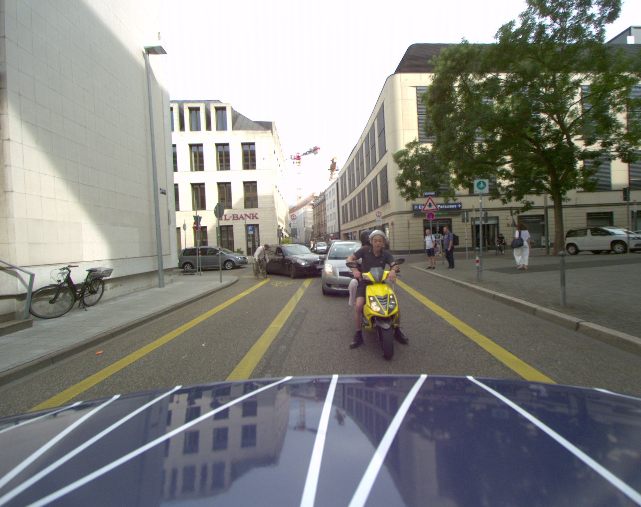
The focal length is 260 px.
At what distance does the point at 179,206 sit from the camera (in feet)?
81.6

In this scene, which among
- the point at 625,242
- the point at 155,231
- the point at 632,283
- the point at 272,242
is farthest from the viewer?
the point at 272,242

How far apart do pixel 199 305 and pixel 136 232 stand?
350 cm

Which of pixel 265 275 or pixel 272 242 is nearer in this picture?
pixel 265 275

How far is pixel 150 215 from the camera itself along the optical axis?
9.84 metres

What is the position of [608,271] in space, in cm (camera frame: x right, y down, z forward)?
(941, 58, 796)

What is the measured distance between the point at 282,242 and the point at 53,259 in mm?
23598

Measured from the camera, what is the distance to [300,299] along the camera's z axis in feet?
25.4

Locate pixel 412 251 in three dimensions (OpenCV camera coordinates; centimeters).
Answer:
(922, -25, 2537)

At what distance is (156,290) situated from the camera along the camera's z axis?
397 inches

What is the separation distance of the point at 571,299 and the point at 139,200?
1261cm

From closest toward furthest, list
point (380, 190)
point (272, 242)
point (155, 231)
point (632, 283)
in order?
point (632, 283) < point (155, 231) < point (272, 242) < point (380, 190)

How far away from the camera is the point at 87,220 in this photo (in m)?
7.20

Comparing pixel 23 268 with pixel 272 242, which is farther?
pixel 272 242

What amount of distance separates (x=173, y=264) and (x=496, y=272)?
1280 centimetres

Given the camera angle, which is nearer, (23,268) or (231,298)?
(23,268)

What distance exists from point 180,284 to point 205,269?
5976mm

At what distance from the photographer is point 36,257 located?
5.99 m

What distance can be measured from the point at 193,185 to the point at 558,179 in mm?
27811

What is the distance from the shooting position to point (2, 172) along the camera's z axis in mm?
5410

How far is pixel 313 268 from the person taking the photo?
1083 centimetres

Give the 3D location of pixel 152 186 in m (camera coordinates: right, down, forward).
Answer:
(-5.96, -2.39, 9.62)

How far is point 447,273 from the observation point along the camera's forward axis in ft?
34.7
